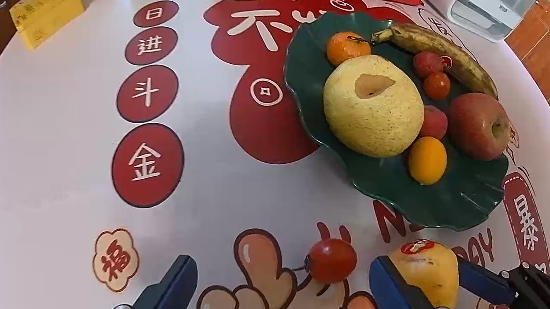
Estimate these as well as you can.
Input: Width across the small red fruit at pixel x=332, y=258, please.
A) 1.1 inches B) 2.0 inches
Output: A
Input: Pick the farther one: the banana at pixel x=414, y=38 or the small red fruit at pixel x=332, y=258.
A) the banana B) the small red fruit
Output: A
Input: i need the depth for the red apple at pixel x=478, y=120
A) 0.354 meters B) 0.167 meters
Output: B
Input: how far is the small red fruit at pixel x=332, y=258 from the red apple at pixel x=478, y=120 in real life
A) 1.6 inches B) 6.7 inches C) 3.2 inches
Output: B
